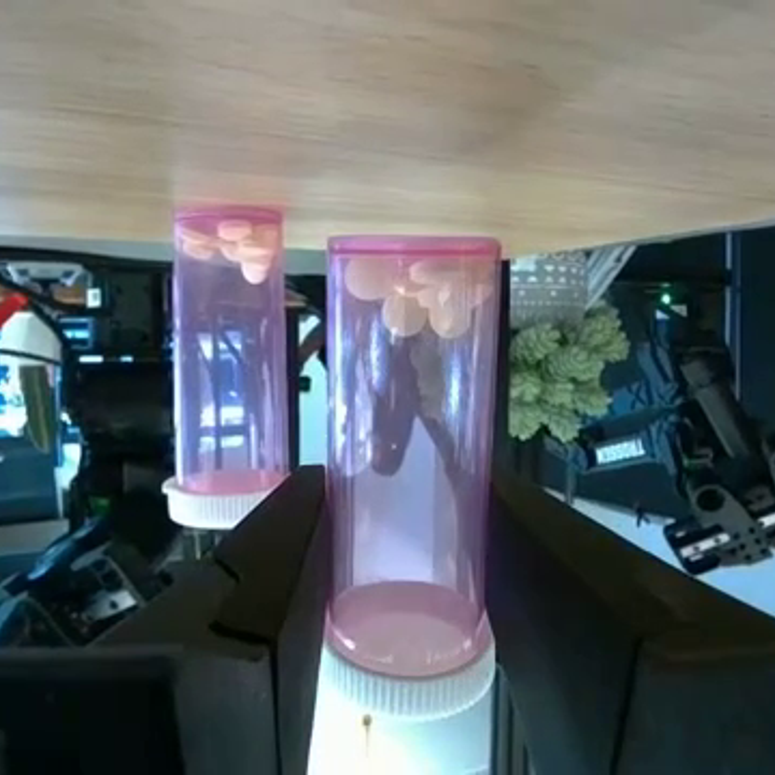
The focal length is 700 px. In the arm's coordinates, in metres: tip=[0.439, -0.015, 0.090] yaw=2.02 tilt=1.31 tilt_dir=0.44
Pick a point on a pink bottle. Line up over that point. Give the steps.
Pink bottle: at (410, 283)
Where the gripper would land: (434, 171)
Offset right in the picture ≈ -0.004 m
Offset up in the picture ≈ 0.021 m (measured in the arm's xy plane; from this camera angle, the point appears below the landing spot)
Picture right, in the arm's axes = (cos(yaw), sin(yaw)) = (cos(2.02), sin(2.02)) = (-0.434, 0.901)
Picture up, in the arm's axes = (-sin(yaw), cos(yaw)) = (-0.901, -0.434)
Move = offset right * picture right + offset up * picture up = -0.004 * (-0.434, 0.901) + 0.021 * (-0.901, -0.434) = (-0.017, -0.013) m
Goal = tip + move = (0.439, -0.015) + (-0.017, -0.013) = (0.422, -0.028) m
Length of the move = sqrt((-0.017)^2 + (-0.013)^2) = 0.021 m
Lined up before moving (within 0.02 m)? 0.021 >= 0.02, so no
